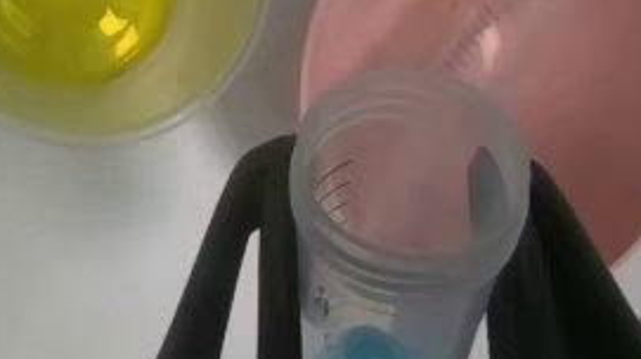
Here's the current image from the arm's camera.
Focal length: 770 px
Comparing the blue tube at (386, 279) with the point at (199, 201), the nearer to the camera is the blue tube at (386, 279).
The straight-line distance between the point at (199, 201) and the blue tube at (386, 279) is 19.4 cm.
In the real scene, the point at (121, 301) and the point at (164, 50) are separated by 9.4 cm, point to point.
